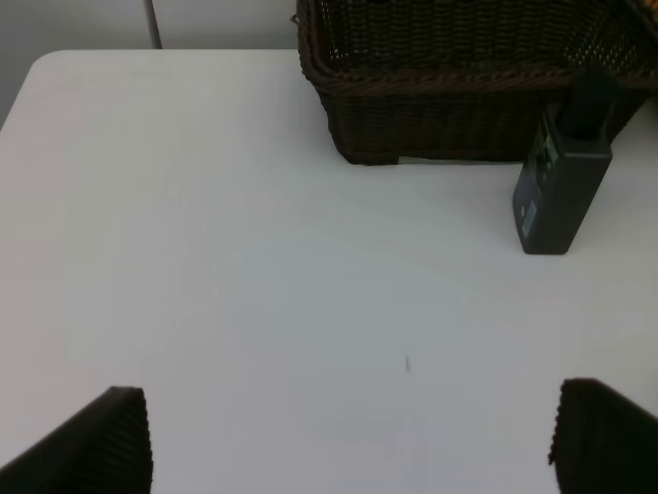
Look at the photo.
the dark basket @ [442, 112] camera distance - 0.483 m
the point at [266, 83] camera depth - 0.609 m
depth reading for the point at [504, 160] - 0.538 m
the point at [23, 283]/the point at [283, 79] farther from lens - the point at [283, 79]
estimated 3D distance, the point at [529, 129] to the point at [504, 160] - 0.042 m
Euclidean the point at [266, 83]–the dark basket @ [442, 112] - 0.203 m
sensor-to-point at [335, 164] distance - 0.539 m
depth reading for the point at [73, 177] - 0.520 m
